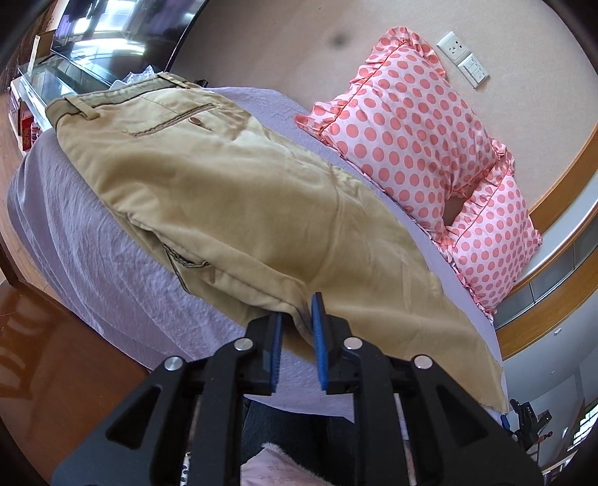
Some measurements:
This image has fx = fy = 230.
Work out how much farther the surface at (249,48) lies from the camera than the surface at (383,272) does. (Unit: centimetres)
24.3
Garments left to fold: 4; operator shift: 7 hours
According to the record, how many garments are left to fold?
There are 4 garments left to fold.
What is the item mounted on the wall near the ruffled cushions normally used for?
It is normally used for supplying electricity to plugged-in devices.
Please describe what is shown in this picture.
A gripper with dark jaws is positioned at a pair of tan trousers laid out on a surface covered with pale purple fabric, with two pink polka-dot cushions beside them.
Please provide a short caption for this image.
A gripper reaches for tan trousers spread out on a pale purple cover.
